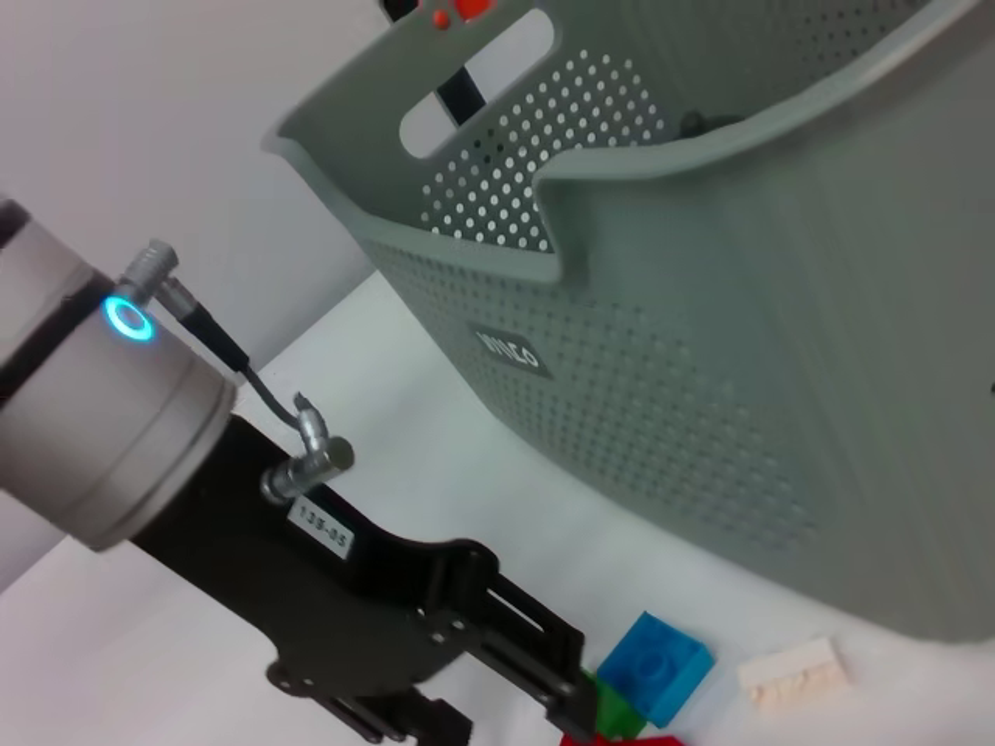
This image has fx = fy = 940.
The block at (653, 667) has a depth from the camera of 33.3 centimeters.
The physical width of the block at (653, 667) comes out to 3.2 centimeters.
